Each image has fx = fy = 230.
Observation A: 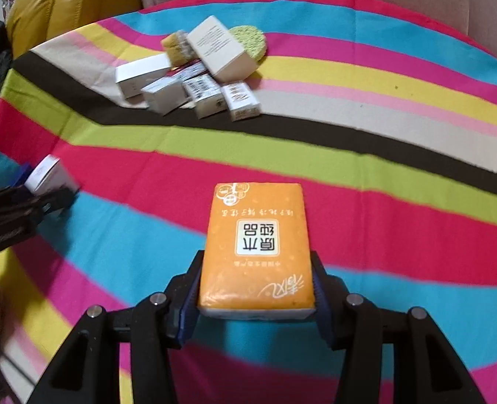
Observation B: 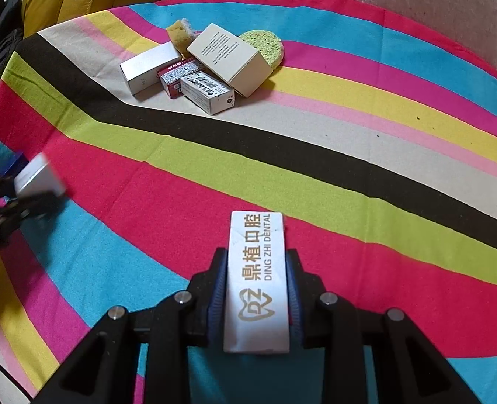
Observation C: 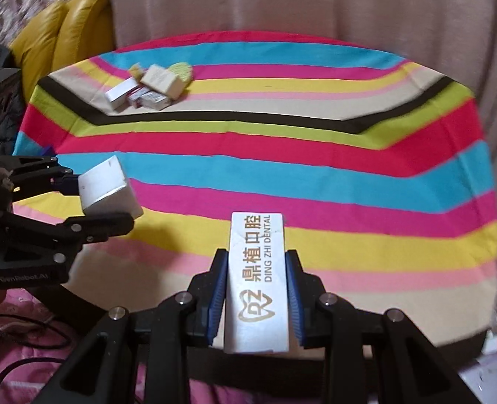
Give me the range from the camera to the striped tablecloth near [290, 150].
323 mm
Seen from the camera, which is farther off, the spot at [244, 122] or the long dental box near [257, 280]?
the spot at [244, 122]
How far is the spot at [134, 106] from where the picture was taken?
469 mm
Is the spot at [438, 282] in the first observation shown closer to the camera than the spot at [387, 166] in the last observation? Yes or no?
yes
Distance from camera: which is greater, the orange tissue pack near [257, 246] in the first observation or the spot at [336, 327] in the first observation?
the orange tissue pack near [257, 246] in the first observation
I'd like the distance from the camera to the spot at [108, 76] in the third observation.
474 mm
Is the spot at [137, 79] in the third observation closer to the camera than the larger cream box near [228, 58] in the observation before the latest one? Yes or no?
no
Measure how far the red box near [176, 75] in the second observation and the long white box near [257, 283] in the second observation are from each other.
266 mm
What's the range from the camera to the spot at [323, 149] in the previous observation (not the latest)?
196 mm
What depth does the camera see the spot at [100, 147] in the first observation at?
232 mm
